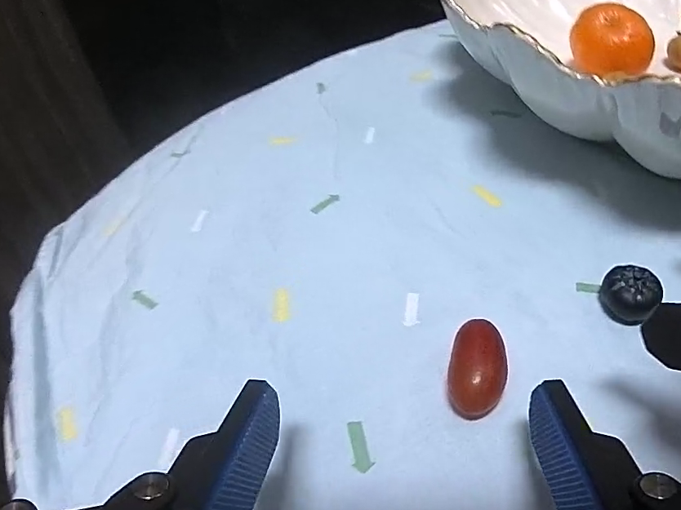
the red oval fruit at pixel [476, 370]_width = 1.8cm
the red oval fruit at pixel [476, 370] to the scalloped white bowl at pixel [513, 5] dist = 23.0cm
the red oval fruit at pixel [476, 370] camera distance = 14.1cm
